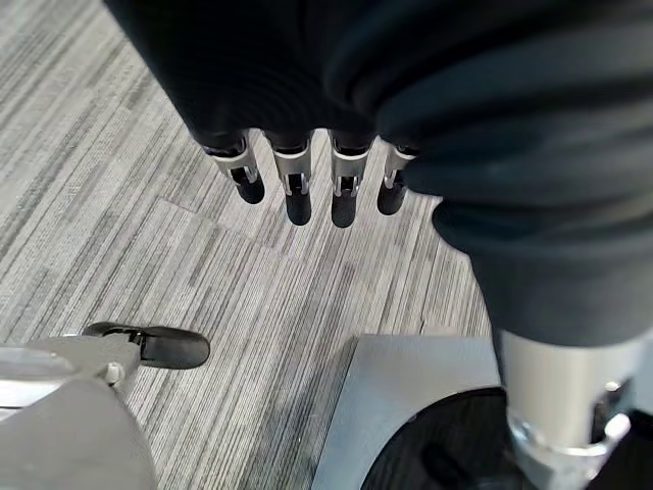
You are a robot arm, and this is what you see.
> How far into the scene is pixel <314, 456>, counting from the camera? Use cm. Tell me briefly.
Pixel <314, 456> sits 61.9 cm from the camera.
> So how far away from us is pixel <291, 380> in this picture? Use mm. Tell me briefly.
Pixel <291, 380> has a depth from the camera of 645 mm.
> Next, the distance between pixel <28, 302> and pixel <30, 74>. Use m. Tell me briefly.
Going straight from pixel <28, 302> to pixel <30, 74> covers 0.387 m.
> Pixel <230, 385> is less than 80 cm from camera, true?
Yes
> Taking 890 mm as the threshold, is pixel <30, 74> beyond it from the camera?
No
